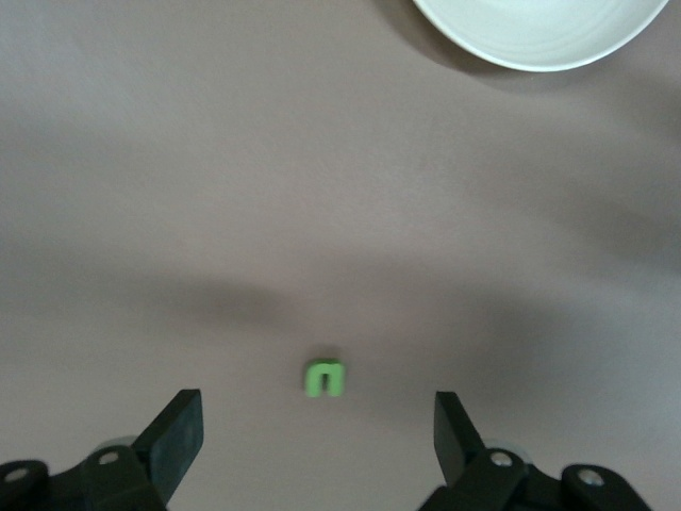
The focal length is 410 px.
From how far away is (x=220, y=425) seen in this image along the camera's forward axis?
0.900 ft

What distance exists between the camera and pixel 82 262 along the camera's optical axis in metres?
0.238

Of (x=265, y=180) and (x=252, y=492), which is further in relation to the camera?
(x=252, y=492)

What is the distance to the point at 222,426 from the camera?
0.275 m

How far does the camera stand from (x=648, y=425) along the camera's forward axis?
342 mm

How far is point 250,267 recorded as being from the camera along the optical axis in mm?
257

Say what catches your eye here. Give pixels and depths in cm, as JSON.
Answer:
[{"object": "cream plate", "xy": [532, 32], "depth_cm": 24.7}]

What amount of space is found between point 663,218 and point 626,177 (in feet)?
0.156

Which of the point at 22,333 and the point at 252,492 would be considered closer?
the point at 22,333

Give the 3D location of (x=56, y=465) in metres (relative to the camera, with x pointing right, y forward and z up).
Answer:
(-0.182, 0.259, -0.130)

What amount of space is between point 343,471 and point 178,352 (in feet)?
0.479

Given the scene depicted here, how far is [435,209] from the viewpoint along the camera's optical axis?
270mm

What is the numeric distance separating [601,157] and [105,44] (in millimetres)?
316

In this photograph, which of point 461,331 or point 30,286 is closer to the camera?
point 30,286

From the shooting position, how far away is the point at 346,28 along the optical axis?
238mm

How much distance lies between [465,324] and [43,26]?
0.304m

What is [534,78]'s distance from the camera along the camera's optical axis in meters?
0.264

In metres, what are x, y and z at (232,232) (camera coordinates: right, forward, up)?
(-0.068, 0.250, 0.017)
